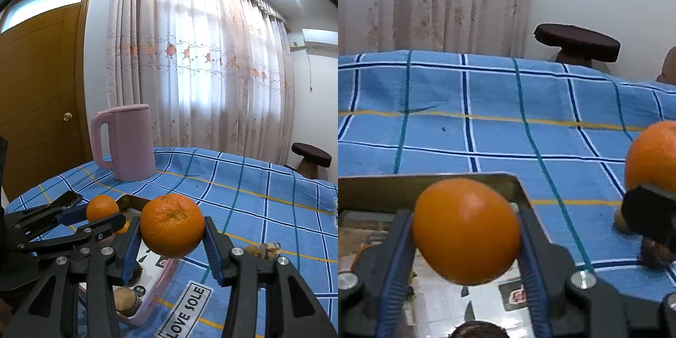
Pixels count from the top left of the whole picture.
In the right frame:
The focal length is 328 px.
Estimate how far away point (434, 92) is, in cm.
44.4
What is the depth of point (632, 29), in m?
2.240
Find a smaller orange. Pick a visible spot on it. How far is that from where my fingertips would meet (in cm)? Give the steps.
Where the fingertips would meet: at (463, 221), depth: about 13.1 cm
Smaller orange: at (466, 231), depth: about 9.7 cm
Ahead = object depth - fingertip depth = 9.7 - 13.1 = -3.4 cm
Right of the fingertips: about 0.1 cm
Down from the fingertips: about -0.6 cm
Distance = sqrt(ahead^2 + right^2 + down^2) = sqrt((-3.4)^2 + 0.1^2 + (-0.6)^2) = 3.5 cm
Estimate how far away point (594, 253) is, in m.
0.246
